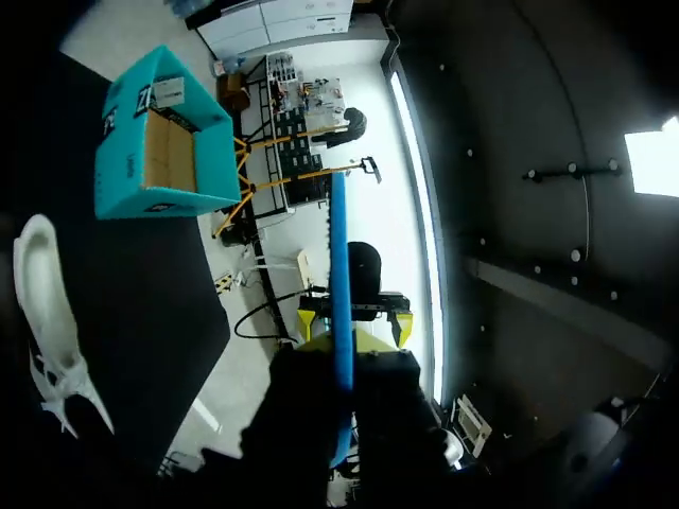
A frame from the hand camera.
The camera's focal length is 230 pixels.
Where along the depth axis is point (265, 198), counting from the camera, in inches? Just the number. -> 115.0
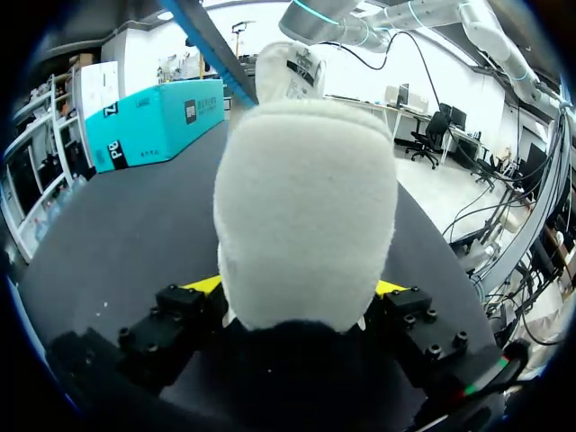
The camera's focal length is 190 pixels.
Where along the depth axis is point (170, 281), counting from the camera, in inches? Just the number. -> 4.8
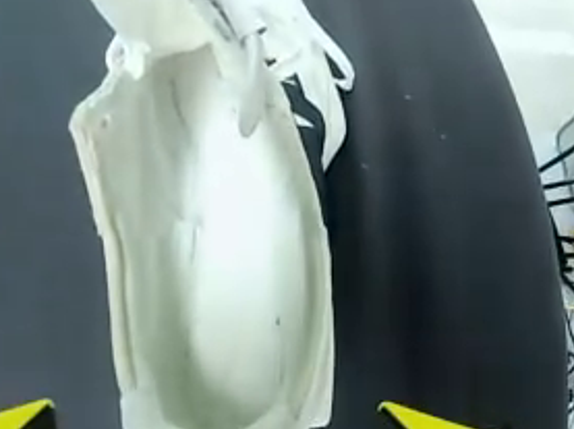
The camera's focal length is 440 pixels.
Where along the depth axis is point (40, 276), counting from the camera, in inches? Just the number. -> 9.0
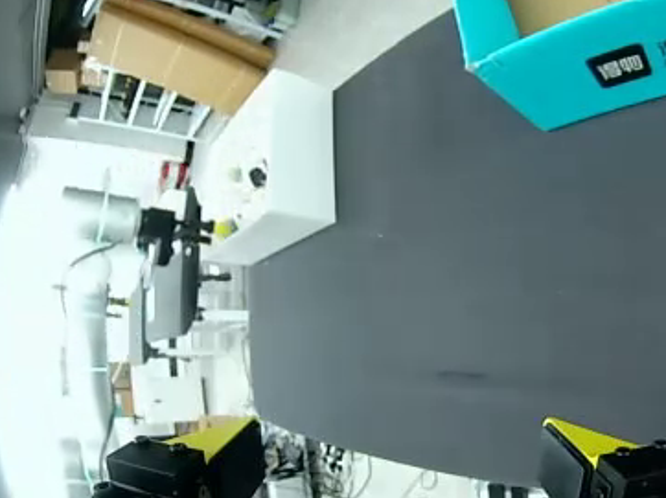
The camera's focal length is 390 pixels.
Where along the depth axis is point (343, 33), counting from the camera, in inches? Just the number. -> 95.5
